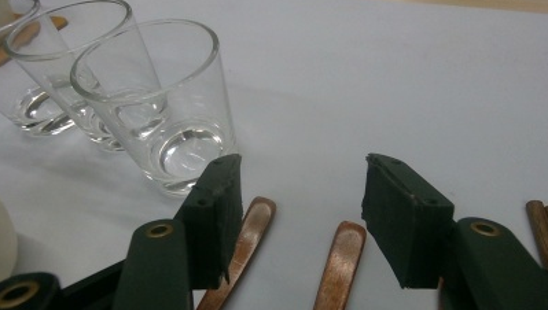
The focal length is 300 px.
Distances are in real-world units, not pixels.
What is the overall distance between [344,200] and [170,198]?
0.364 feet

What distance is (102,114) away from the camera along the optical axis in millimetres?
142

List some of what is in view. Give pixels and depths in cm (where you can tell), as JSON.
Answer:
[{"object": "glasses", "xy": [158, 102]}, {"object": "spoons", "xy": [339, 266], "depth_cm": 15.4}]

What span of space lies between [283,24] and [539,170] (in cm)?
26.5

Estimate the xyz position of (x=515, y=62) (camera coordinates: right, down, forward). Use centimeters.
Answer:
(20.9, -8.0, 25.4)

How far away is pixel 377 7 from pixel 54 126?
0.343m

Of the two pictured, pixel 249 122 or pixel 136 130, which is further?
pixel 249 122

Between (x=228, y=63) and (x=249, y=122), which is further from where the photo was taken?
(x=228, y=63)

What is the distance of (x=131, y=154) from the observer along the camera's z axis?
168 mm

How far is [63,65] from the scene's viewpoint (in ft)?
0.547

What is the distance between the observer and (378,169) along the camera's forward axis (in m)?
0.089

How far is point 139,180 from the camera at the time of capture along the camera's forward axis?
0.208m

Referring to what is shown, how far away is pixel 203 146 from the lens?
16.6cm

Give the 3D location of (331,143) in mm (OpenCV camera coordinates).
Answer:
(41, -8, 214)

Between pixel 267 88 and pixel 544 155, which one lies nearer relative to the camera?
pixel 544 155

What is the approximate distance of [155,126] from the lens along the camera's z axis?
144 mm

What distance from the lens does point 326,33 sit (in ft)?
1.018

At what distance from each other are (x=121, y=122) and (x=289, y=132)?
0.117 metres
